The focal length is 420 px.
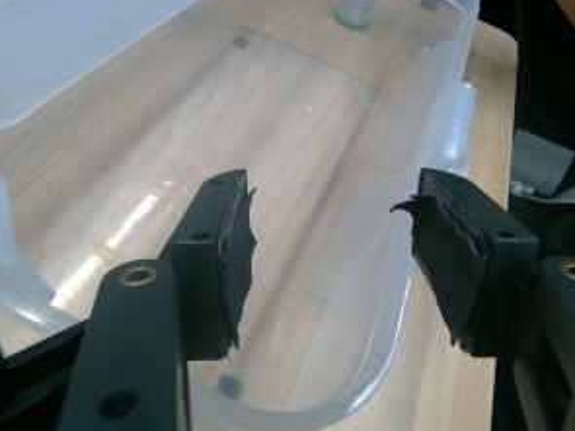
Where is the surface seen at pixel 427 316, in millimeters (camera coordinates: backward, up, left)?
(-242, -59, -82)

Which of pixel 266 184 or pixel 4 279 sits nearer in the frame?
pixel 4 279

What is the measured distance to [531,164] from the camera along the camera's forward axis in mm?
1441

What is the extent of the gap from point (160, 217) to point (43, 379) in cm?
17.7

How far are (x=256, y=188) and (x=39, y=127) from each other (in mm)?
134

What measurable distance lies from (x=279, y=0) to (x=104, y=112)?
23.1cm

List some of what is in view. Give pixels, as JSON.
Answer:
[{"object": "box", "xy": [418, 174]}]

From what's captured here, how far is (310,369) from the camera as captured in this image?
20.9 cm

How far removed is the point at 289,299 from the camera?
0.229m

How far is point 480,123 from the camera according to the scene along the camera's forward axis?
373mm

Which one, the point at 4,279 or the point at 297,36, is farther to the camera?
the point at 297,36

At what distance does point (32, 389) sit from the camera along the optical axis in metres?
0.066

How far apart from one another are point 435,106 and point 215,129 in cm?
14.7

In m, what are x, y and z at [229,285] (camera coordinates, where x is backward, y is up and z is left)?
(-0.085, -0.014, 0.011)

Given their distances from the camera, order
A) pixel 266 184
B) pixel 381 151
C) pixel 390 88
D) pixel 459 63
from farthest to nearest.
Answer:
pixel 390 88
pixel 381 151
pixel 266 184
pixel 459 63

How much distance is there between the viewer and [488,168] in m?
0.336

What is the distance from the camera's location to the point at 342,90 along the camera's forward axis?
352mm

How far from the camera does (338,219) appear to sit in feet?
0.883
